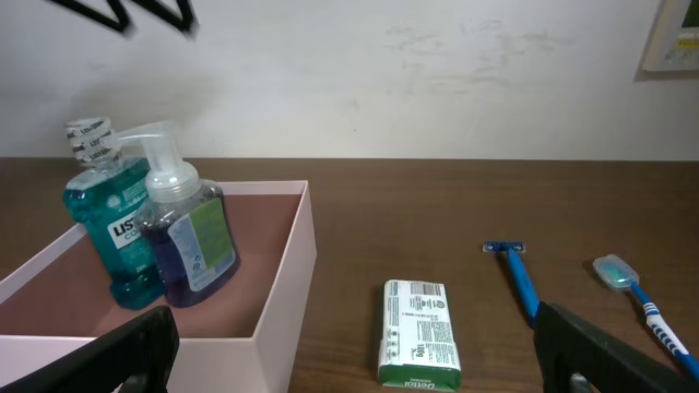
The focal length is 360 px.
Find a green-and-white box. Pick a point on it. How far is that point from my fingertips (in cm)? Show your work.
Where the fingertips would meet: at (345, 325), depth: about 9.5 cm
Green-and-white box: at (418, 355), depth: about 24.8 cm
Ahead = object depth - fingertip depth = 24.8 - 9.5 = 15.3 cm
Right of the fingertips: about 5.1 cm
Down from the fingertips: about 7.8 cm
Total distance = sqrt(ahead^2 + right^2 + down^2) = sqrt(15.3^2 + 5.1^2 + 7.8^2) = 17.9 cm
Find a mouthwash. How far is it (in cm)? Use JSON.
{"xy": [105, 194], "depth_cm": 28.1}
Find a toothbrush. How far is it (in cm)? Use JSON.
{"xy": [617, 274], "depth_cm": 32.7}
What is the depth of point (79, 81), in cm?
63.3
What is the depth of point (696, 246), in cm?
38.0
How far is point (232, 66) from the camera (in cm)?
58.4
